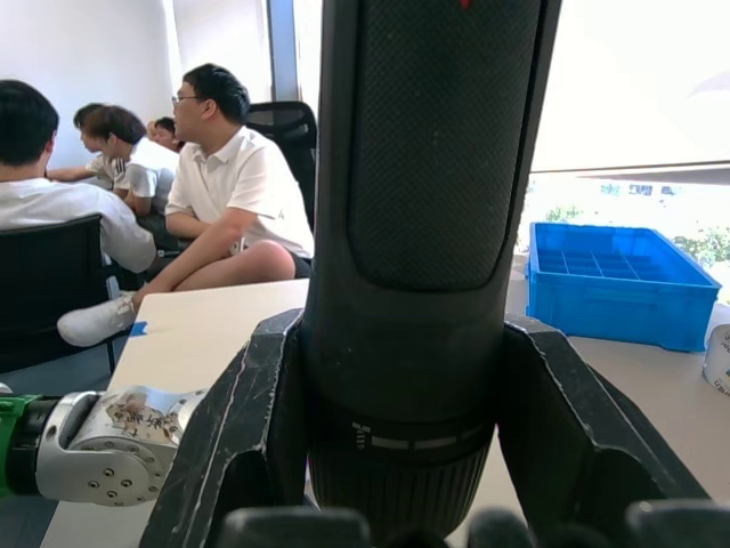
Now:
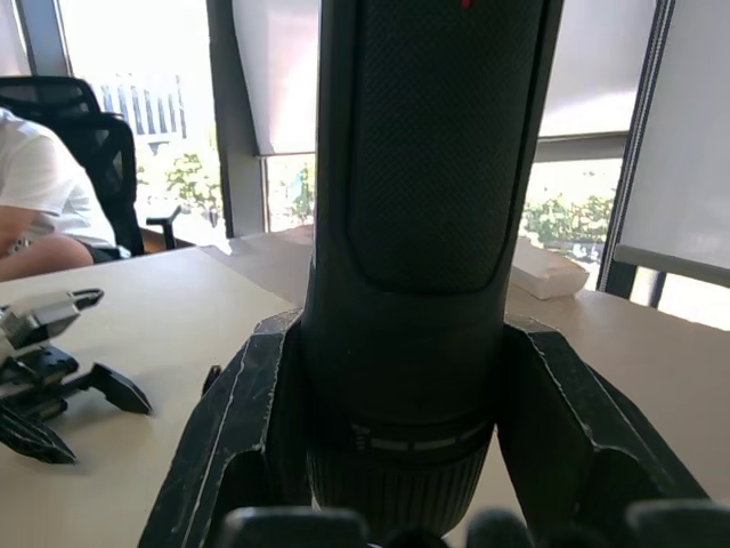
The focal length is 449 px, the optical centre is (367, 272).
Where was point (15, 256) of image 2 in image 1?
[234, 257]
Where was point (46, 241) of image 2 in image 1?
[259, 246]
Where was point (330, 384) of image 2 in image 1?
on the gripper
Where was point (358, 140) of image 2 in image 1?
on the gripper
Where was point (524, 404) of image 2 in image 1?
on the gripper
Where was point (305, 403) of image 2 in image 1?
on the gripper
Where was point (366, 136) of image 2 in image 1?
on the gripper
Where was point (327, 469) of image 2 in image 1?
on the gripper
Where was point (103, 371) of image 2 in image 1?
hidden
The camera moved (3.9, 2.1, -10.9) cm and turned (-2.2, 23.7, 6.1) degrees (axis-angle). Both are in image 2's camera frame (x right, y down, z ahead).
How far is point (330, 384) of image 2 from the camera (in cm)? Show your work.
In image 1: it moves with the camera, so can't triangulate
Depth ≈ 7.5 cm
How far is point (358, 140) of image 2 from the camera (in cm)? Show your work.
In image 1: it moves with the camera, so can't triangulate
Depth ≈ 6.0 cm
